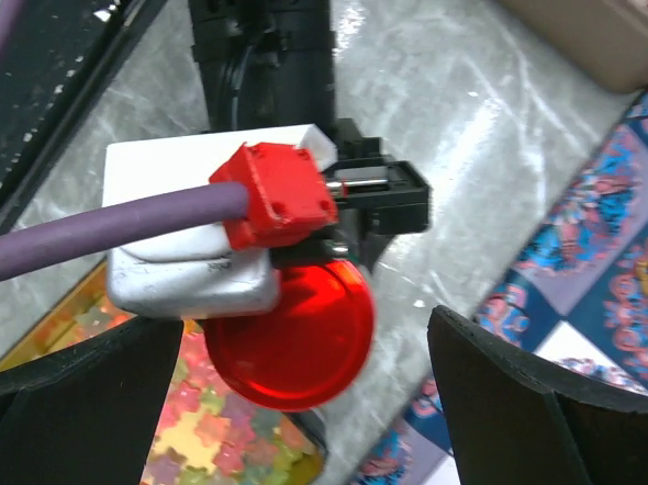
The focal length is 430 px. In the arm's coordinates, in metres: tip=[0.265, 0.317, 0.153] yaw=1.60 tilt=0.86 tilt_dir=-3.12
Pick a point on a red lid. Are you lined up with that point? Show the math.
Red lid: at (290, 357)
Going straight down, the gripper lands at: (302, 313)
Error right in the picture ≈ -0.004 m
Error up in the picture ≈ -0.016 m
Picture right, in the arm's axes = (cos(yaw), sin(yaw)) = (cos(1.60), sin(1.60)) = (-0.029, 1.000)
Picture up, in the arm's axes = (-sin(yaw), cos(yaw)) = (-1.000, -0.029)
Move = error right × picture right + error up × picture up = -0.004 × (-0.029, 1.000) + (-0.016) × (-1.000, -0.029) = (0.016, -0.004) m
Goal = tip + move = (0.265, 0.317) + (0.016, -0.004) = (0.281, 0.313) m
Length of the move = √(0.016² + (-0.004)²) = 0.016 m
Lined up (within 0.02 m)? 0.016 < 0.02, so yes
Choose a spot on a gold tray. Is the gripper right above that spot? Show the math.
Gold tray: at (228, 460)
Going straight down, the gripper lands at: (302, 313)
Error right in the picture ≈ -0.053 m
Error up in the picture ≈ -0.112 m
Picture right, in the arm's axes = (cos(yaw), sin(yaw)) = (cos(1.60), sin(1.60)) = (-0.029, 1.000)
Picture up, in the arm's axes = (-sin(yaw), cos(yaw)) = (-1.000, -0.029)
Move = error right × picture right + error up × picture up = -0.053 × (-0.029, 1.000) + (-0.112) × (-1.000, -0.029) = (0.114, -0.050) m
Goal = tip + move = (0.265, 0.317) + (0.114, -0.050) = (0.379, 0.267) m
Length of the move = √(0.114² + (-0.050)²) = 0.124 m
Lined up (within 0.02 m)? 0.124 ≥ 0.02, so no
